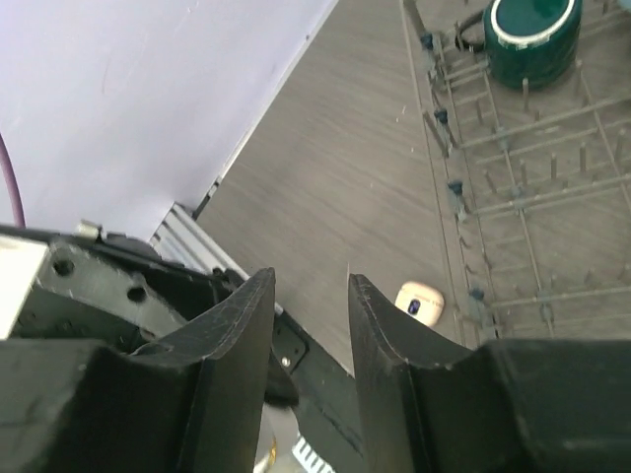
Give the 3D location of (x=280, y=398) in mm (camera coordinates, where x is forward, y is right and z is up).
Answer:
(154, -15, -65)

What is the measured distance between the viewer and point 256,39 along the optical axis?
0.683 meters

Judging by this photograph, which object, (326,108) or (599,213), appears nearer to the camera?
(599,213)

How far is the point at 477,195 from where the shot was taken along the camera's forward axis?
45.6 centimetres

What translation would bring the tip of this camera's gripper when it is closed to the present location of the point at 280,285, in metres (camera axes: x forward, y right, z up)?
(0.421, -0.051, -0.055)

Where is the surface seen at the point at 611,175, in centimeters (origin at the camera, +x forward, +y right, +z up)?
(38.2, 29.5, 6.0)

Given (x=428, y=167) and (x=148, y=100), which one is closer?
(x=428, y=167)

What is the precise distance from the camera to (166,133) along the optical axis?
661mm

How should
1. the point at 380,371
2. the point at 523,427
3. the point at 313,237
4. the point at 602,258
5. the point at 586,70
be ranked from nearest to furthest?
1. the point at 523,427
2. the point at 380,371
3. the point at 602,258
4. the point at 586,70
5. the point at 313,237

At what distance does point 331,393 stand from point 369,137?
13.93 inches

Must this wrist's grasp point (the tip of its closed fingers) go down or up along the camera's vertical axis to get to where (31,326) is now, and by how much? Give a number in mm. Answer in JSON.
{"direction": "down", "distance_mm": 22}

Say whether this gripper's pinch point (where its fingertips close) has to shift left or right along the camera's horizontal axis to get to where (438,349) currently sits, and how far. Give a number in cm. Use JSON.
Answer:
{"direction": "right", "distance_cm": 2.6}

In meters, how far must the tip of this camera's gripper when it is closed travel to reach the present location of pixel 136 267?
0.090

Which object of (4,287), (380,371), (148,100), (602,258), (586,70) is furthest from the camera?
(148,100)

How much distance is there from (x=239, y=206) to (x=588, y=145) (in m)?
0.491

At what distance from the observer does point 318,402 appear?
488mm

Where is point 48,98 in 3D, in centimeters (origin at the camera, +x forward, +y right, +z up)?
(52.2, -36.7, 18.9)

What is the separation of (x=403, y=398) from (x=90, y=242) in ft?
0.557

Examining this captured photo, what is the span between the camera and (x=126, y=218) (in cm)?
69.5

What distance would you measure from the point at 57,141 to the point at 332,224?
16.47 inches

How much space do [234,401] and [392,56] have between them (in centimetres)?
59.6

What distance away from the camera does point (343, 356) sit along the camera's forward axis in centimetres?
49.1

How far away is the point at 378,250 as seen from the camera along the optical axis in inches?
19.92

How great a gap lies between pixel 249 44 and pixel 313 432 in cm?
62.6

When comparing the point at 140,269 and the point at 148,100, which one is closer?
the point at 140,269

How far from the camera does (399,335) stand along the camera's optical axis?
83 millimetres

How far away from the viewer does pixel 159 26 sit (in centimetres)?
56.7
